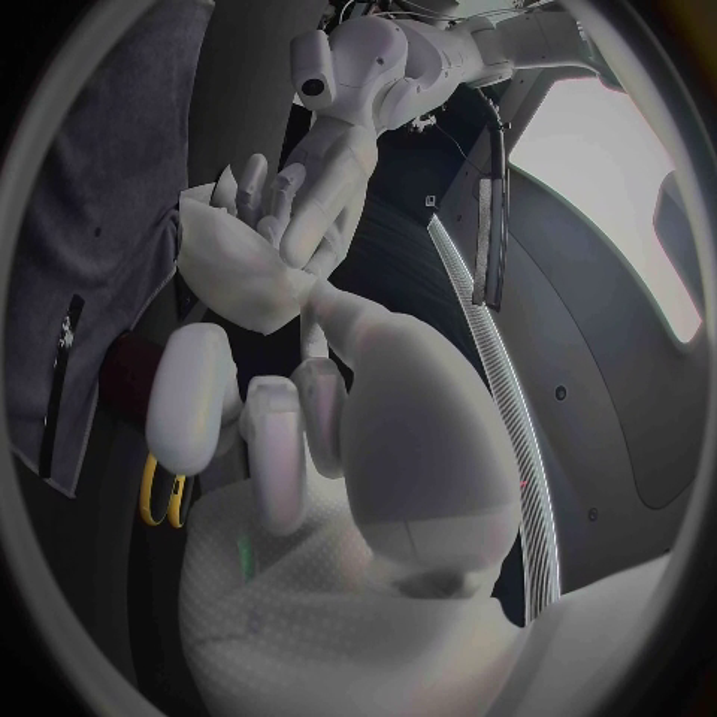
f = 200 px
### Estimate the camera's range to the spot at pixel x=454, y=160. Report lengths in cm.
166.0 cm or so.

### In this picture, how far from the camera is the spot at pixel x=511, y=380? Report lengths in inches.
That's 41.8 in.

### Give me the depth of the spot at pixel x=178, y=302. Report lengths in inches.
It's roughly 9.6 in from the lens.

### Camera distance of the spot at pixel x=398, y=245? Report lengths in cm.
The spot at pixel x=398, y=245 sits about 158.7 cm away.

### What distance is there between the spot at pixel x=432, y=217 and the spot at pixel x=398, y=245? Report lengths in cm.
Somewhere around 92.8 cm.

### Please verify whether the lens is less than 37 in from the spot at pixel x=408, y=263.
No.

